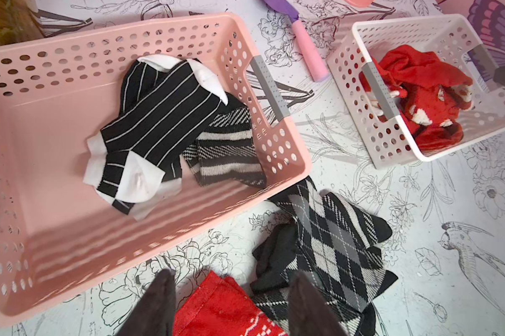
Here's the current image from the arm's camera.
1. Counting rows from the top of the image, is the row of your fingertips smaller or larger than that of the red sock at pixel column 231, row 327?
The row number is smaller for the fingertips.
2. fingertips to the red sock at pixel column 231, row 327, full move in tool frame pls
In the end effector's own frame, reaching the red sock at pixel column 231, row 327 takes a move of 0.1 centimeters left, 19.7 centimeters down and 9.8 centimeters forward.
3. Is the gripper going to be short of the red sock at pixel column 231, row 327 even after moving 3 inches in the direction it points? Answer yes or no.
yes
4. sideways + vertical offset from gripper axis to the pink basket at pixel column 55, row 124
Move the gripper 20.0 centimeters left and 5.2 centimeters down.
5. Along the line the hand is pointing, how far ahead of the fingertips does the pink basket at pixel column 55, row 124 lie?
Close to 22.0 centimeters.
